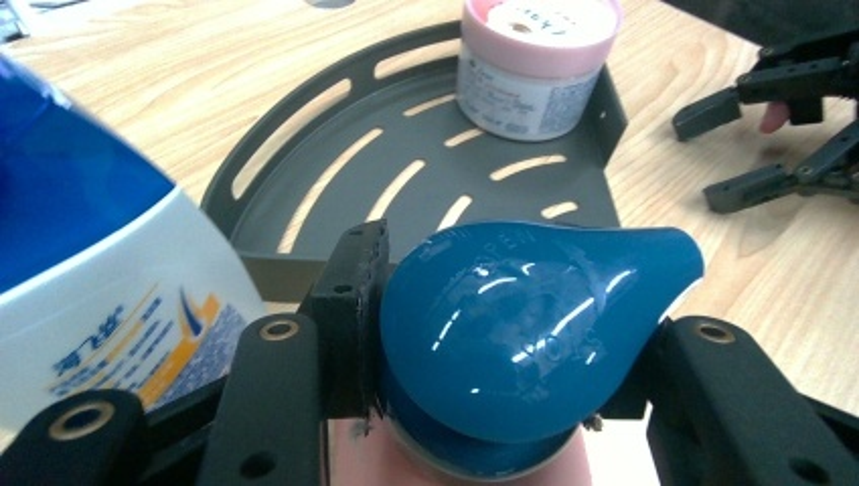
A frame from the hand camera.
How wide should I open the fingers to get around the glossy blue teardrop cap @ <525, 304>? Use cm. Around 4.7 cm.
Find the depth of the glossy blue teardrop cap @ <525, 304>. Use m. Around 0.073 m.
